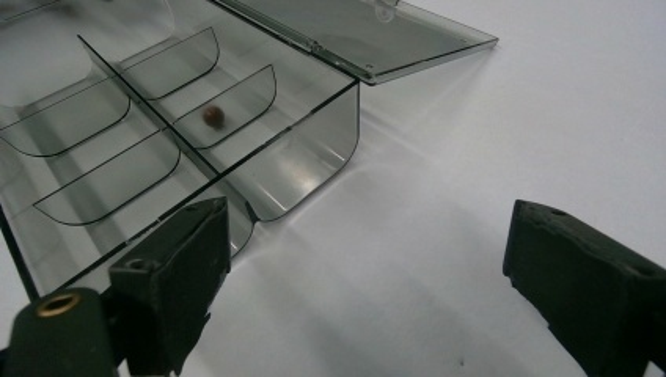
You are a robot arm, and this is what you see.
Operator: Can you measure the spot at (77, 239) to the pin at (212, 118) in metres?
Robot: roughly 0.084 m
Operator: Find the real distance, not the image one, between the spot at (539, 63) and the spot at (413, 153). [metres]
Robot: Looks like 0.104 m.
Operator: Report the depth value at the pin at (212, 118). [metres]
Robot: That's 0.184 m.
